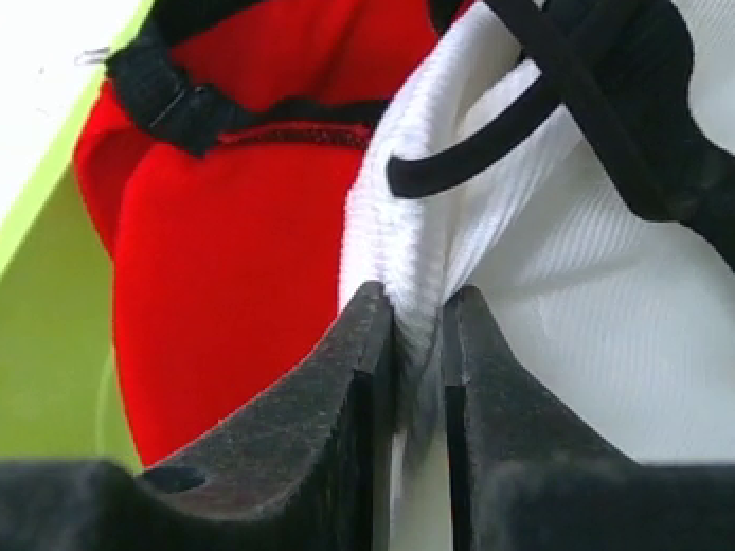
the spot at pixel column 149, row 100 farther than the spot at pixel column 689, row 276 by ... 5.8 cm.
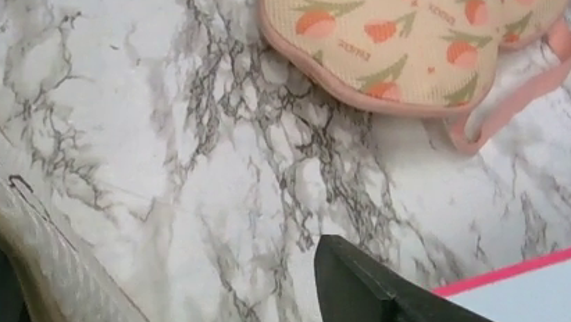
the spot at pixel column 393, row 186 farther than the spot at pixel column 367, row 292 by ... 32.8 cm.
